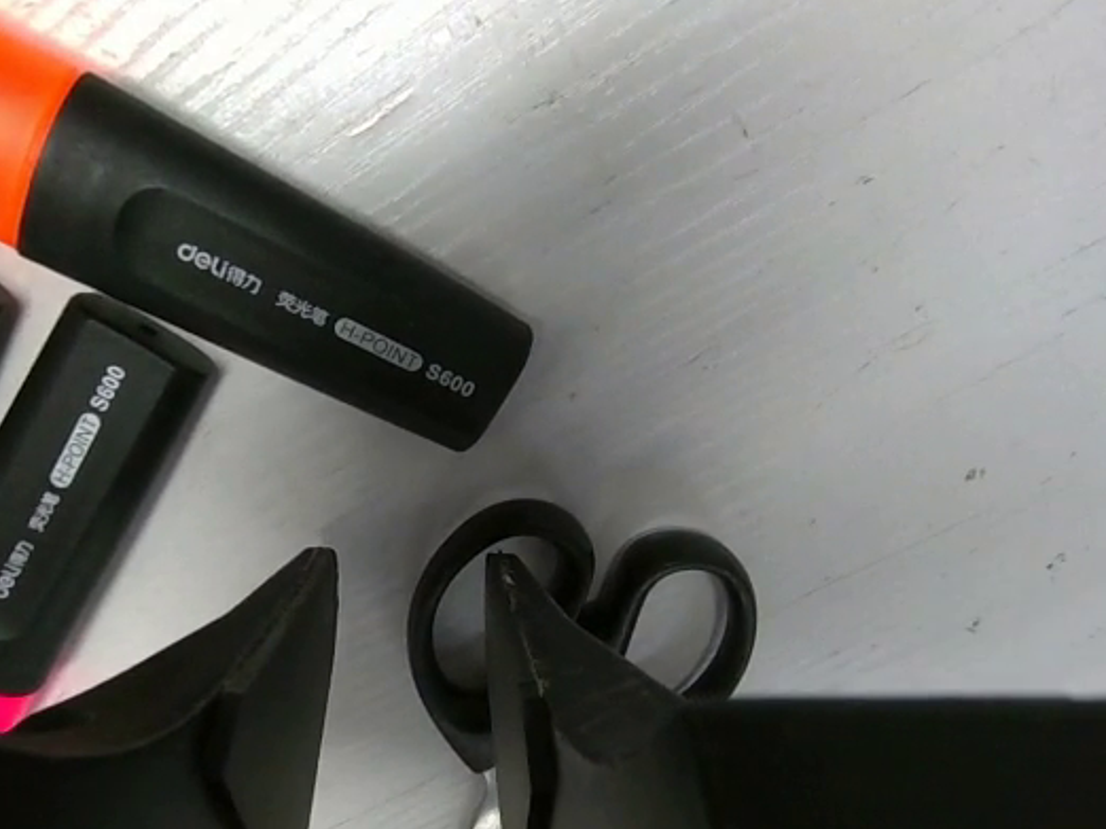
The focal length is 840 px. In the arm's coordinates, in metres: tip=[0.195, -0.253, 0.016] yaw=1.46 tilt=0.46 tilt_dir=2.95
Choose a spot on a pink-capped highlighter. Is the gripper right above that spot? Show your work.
Pink-capped highlighter: pixel (111, 393)
Where the gripper would land: (407, 554)
Offset right in the picture ~ -0.045 m
Offset up in the picture ~ 0.035 m
Picture right, in the arm's axes = (cos(yaw), sin(yaw)) = (cos(1.46), sin(1.46)) = (0.111, 0.994)
Picture up, in the arm's axes = (-sin(yaw), cos(yaw)) = (-0.994, 0.111)
Move = offset right * picture right + offset up * picture up = -0.045 * (0.111, 0.994) + 0.035 * (-0.994, 0.111) = (-0.040, -0.041) m
Goal = tip + move = (0.195, -0.253) + (-0.040, -0.041) = (0.155, -0.294) m
Distance to move = sqrt((-0.040)**2 + (-0.041)**2) = 0.057 m
Lined up (within 0.02 m)? 0.057 >= 0.02, so no
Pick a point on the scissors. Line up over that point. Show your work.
Scissors: pixel (657, 554)
Where the gripper would land: (407, 554)
Offset right in the picture ~ 0.045 m
Offset up in the picture ~ 0.002 m
Picture right, in the arm's axes = (cos(yaw), sin(yaw)) = (cos(1.46), sin(1.46)) = (0.111, 0.994)
Picture up, in the arm's axes = (-sin(yaw), cos(yaw)) = (-0.994, 0.111)
Move = offset right * picture right + offset up * picture up = 0.045 * (0.111, 0.994) + 0.002 * (-0.994, 0.111) = (0.003, 0.045) m
Goal = tip + move = (0.195, -0.253) + (0.003, 0.045) = (0.198, -0.208) m
Distance to move = sqrt(0.003**2 + 0.045**2) = 0.045 m
Lined up before the move (within 0.02 m)? 0.045 >= 0.02, so no
